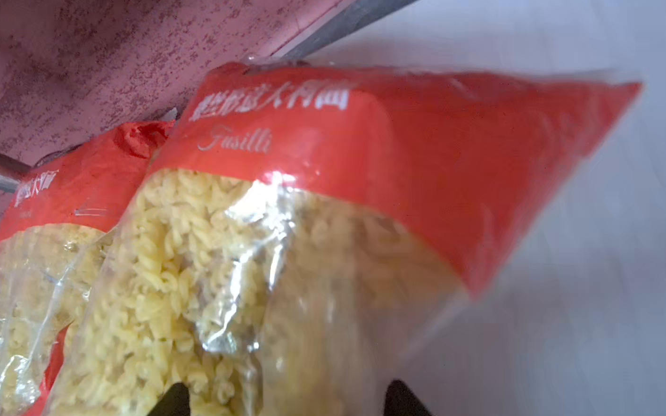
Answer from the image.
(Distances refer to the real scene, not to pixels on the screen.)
Please determine how far apart the spot at pixel (88, 10) and the spot at pixel (66, 296) are.
23.0 centimetres.
The spot at pixel (88, 10) vs the spot at pixel (66, 296): is the first one farther from the camera? True or false?
True.
So how far away from us is the spot at pixel (575, 214) in this picture?
11.6 centimetres.
Are the camera and the spot at pixel (524, 312) more than 20 centimetres apart? True or false?
False.
I want to know how far the spot at pixel (169, 331) is from the camera.
9.5 centimetres.
How much more distant from the viewpoint is the spot at pixel (341, 16) than the spot at pixel (87, 162)?
11.2 centimetres.
Distance of the spot at pixel (87, 162) relative to the spot at pixel (524, 312)?
22.1 centimetres.
